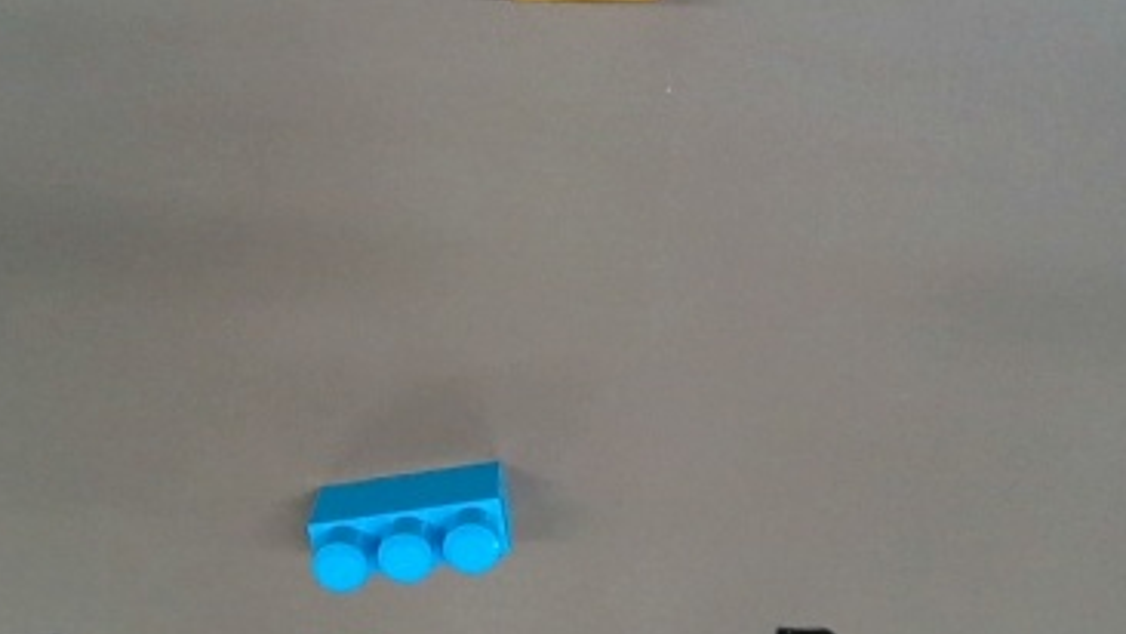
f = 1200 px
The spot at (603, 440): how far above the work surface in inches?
Roughly 0.0 inches.
